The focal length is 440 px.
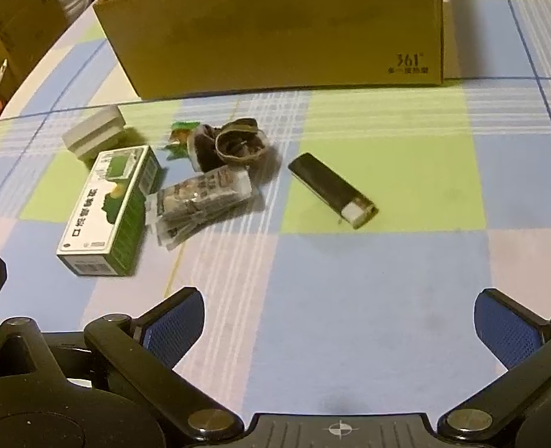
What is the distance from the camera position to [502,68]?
1.222 ft

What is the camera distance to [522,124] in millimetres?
327

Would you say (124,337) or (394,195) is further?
(394,195)

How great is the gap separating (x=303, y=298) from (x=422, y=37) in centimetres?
23.9

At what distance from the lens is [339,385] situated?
248 millimetres

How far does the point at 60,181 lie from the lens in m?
0.438

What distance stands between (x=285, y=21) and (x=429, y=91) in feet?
0.485

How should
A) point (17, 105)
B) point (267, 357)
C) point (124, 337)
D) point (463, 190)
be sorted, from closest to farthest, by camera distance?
point (124, 337) → point (267, 357) → point (463, 190) → point (17, 105)

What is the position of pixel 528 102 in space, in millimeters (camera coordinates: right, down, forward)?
(226, -107, 339)

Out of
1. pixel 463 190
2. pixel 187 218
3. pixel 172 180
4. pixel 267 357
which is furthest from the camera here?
pixel 172 180

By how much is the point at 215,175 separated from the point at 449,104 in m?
0.214

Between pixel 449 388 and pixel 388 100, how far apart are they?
0.263 meters

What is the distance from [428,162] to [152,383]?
305 millimetres

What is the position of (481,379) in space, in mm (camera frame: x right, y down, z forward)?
(116, 93, 224)

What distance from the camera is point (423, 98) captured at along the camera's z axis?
0.374 m

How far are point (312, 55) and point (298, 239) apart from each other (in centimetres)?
17.9

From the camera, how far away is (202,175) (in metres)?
0.353

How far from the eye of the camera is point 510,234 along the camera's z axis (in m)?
0.273

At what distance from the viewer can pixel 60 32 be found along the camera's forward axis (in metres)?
1.383

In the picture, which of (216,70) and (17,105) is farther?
(17,105)

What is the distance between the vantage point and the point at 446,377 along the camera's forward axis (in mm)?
232

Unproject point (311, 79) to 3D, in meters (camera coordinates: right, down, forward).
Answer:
(0.033, -0.139, 0.409)
